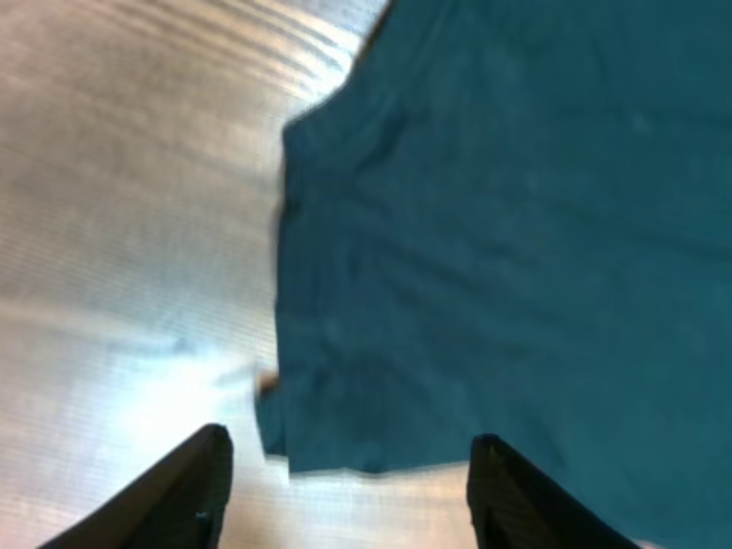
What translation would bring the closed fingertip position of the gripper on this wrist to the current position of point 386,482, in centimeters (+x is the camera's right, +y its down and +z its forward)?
(1.5, 9.0, 19.8)

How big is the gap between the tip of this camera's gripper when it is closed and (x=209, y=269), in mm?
162

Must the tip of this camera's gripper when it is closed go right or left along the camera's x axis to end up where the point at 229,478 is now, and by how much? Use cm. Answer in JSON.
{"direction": "left", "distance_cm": 2.4}

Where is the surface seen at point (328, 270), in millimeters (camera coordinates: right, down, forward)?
(-19, -2, 245)

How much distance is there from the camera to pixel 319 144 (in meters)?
0.23

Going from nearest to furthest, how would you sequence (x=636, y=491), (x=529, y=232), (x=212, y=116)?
1. (x=212, y=116)
2. (x=529, y=232)
3. (x=636, y=491)

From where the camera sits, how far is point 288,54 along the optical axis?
8.32 inches

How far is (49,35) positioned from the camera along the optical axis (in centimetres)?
19.5

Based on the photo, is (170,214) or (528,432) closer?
(170,214)

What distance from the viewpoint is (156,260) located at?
9.06 inches

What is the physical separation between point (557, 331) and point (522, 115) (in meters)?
0.12

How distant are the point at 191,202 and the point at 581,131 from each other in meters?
0.19

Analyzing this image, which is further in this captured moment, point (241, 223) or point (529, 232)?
point (529, 232)

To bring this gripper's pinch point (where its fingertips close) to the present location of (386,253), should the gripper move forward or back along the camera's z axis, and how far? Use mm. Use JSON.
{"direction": "forward", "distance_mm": 152}

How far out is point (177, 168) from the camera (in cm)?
21.9

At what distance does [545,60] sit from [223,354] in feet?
0.69

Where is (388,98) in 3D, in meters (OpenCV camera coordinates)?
(0.010, -0.079, 0.223)

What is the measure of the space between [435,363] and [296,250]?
0.10 meters

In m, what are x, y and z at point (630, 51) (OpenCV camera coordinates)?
(0.123, -0.104, 0.232)

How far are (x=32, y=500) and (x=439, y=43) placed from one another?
0.31 metres

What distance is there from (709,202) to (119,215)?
0.30 metres

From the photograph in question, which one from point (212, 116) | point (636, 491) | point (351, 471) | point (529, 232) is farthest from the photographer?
point (636, 491)

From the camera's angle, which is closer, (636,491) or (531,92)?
(531,92)

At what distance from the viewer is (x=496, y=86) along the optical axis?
22.8cm

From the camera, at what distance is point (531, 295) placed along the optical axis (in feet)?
0.87

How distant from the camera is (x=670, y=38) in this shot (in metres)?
0.23

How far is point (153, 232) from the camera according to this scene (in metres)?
0.23
